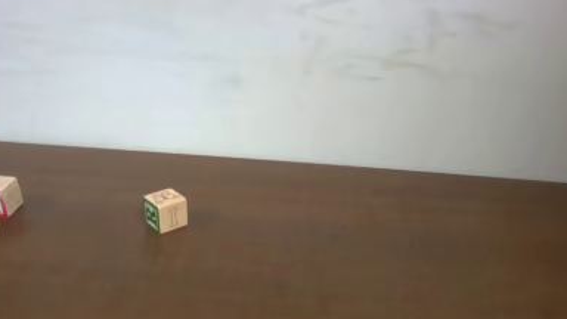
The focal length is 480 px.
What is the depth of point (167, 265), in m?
0.42
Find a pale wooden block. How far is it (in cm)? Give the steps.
Position in the image: (164, 203)
Opposite edges: (166, 189), (166, 232)
Span in pixels = 232 − 189 = 43 px
True span ≈ 4.1 cm
Depth = focal length × true span ÷ span in pixels = 480 × 4.1 ÷ 43 = 45.8 cm
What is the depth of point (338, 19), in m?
0.55
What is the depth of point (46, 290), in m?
0.38
